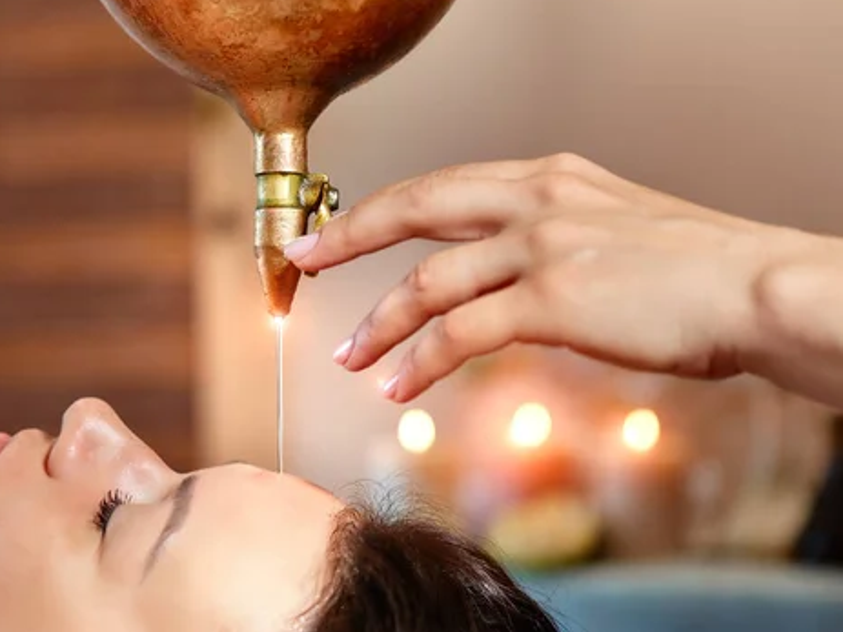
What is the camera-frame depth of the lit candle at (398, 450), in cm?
264.6
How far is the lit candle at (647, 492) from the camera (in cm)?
260.2
